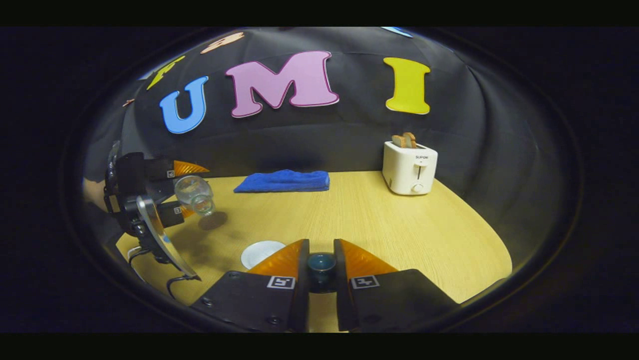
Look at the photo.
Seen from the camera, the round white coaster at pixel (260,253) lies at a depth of 235 millimetres.
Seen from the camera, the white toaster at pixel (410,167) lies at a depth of 338 millimetres.
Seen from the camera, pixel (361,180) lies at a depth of 505 millimetres.
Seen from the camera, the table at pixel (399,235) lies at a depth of 270 millimetres.
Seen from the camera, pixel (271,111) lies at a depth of 402 millimetres.
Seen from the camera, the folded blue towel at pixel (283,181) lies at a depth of 503 millimetres.
